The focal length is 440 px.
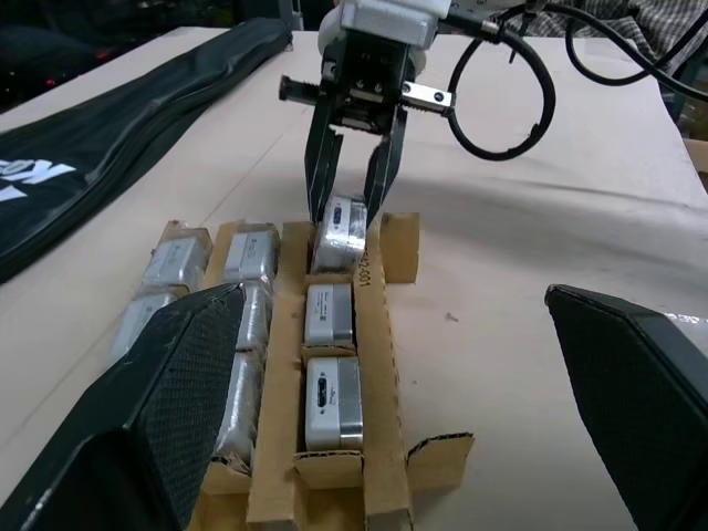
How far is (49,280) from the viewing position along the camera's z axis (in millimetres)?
310

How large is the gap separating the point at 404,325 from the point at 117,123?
369 millimetres

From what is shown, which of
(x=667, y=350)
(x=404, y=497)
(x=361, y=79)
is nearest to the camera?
(x=667, y=350)

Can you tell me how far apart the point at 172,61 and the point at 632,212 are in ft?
1.92

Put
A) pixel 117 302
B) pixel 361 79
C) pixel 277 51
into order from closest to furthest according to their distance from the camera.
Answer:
pixel 361 79 → pixel 117 302 → pixel 277 51

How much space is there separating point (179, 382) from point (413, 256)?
0.691ft

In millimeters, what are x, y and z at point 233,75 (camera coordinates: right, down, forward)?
(-155, -253, 562)

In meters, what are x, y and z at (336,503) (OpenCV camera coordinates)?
(-0.007, 0.095, 0.176)

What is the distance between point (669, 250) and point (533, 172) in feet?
0.40

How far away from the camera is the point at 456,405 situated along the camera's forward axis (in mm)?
217

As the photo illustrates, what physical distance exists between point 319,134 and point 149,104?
1.026 ft

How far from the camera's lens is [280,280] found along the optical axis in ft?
0.78

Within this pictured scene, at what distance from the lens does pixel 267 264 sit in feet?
0.76

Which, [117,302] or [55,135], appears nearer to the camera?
[117,302]

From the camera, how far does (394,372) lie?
18.8 centimetres

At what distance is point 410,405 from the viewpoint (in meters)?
0.22

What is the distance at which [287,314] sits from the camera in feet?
0.72

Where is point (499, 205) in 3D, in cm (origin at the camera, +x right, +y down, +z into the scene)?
(11.3, -5.1, 33.9)

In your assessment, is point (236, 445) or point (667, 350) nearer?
point (667, 350)

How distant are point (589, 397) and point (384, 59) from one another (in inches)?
7.98

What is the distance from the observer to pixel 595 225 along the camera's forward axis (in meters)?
0.32

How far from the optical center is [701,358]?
6.5cm

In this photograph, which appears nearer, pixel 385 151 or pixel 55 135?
pixel 385 151
